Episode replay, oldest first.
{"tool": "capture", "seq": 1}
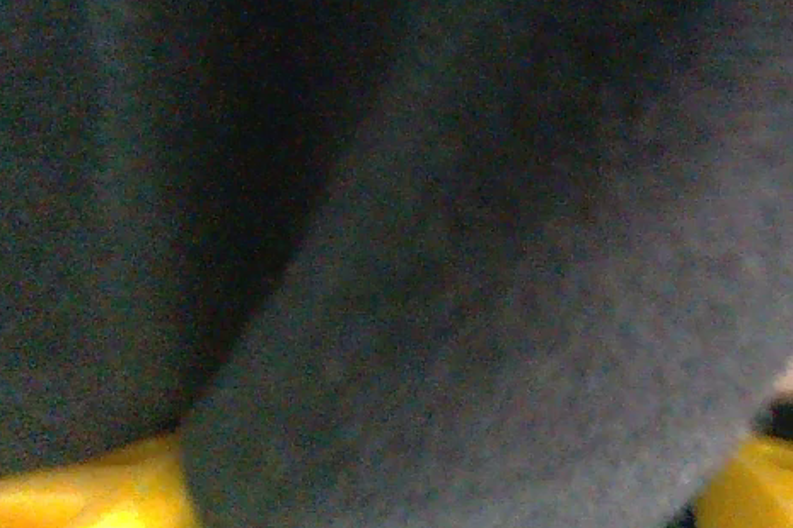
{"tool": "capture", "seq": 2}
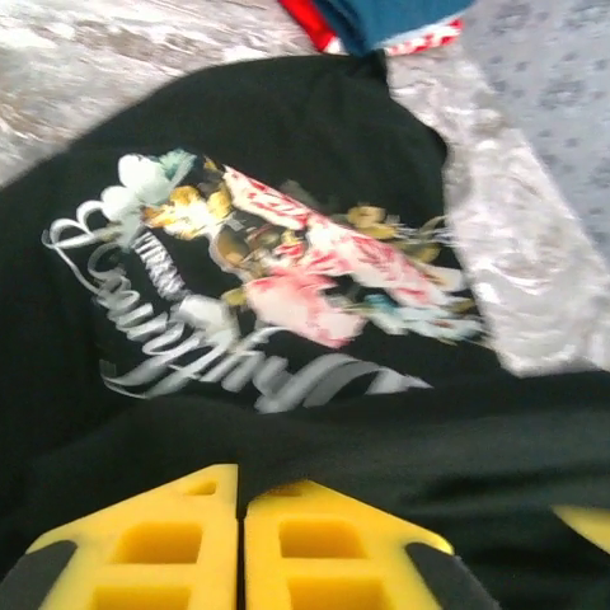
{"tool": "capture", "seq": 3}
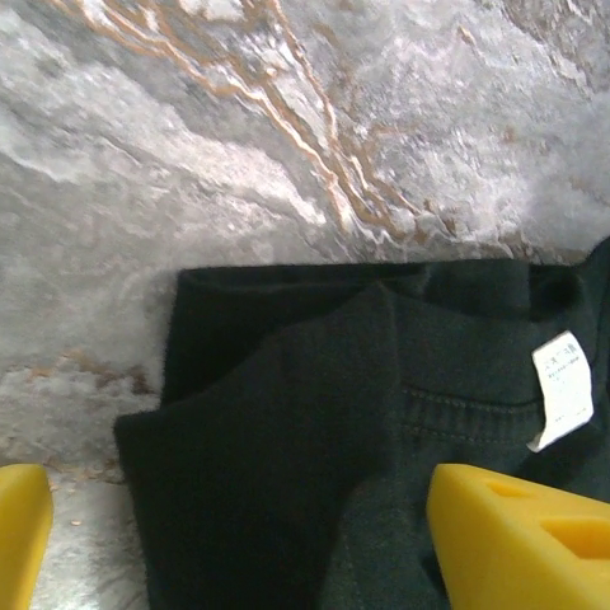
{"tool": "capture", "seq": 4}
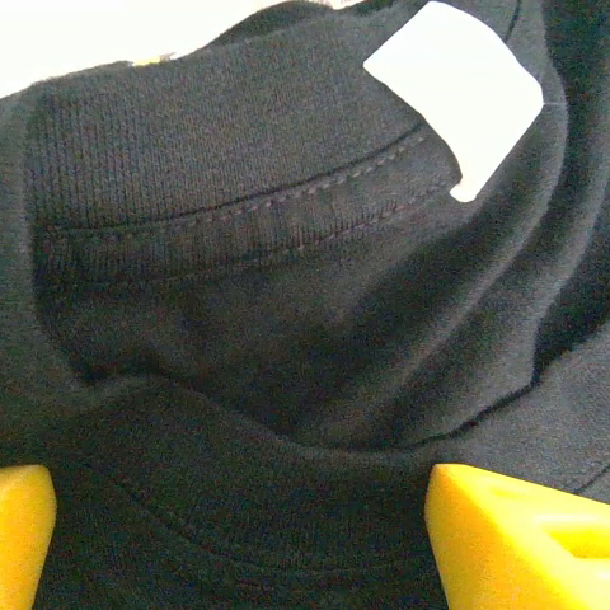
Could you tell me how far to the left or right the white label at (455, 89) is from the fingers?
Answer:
Right by 1.4 inches
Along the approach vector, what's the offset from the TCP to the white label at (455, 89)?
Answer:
0.8 inches
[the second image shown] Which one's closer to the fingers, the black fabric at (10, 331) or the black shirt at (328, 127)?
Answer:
The black fabric
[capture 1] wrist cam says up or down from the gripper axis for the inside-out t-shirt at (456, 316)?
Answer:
Up
